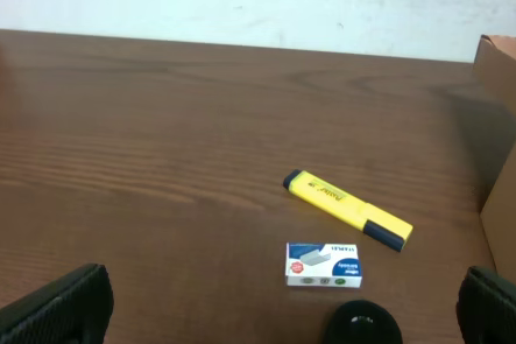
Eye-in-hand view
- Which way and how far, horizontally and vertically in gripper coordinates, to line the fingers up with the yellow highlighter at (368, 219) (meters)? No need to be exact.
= right 0.07 and down 0.11
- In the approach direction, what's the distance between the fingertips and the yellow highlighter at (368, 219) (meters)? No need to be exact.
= 0.18
